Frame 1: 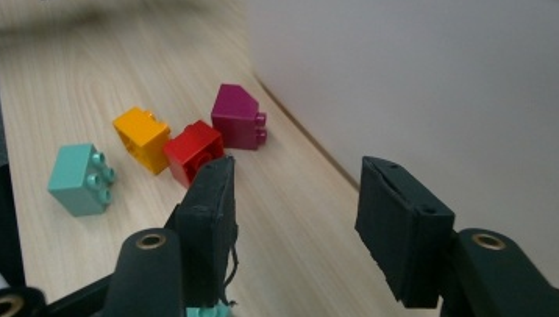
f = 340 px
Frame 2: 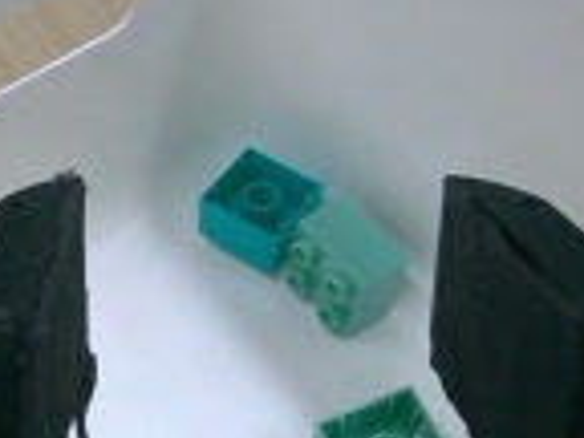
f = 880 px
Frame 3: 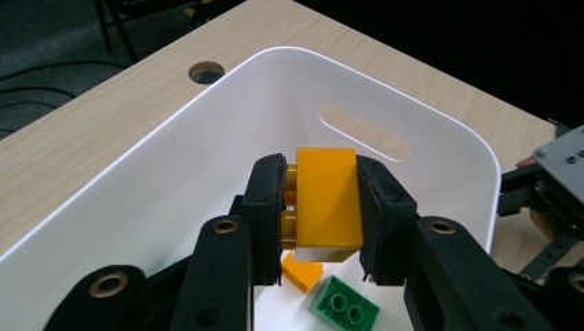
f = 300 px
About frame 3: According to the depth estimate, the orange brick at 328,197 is 9.3 cm from the camera.
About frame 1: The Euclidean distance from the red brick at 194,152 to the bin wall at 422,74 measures 12.6 cm.
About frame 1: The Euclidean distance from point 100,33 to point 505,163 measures 34.6 cm.
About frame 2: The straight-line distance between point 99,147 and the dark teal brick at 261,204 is 6.0 cm.
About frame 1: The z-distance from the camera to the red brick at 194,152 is 19.6 cm.
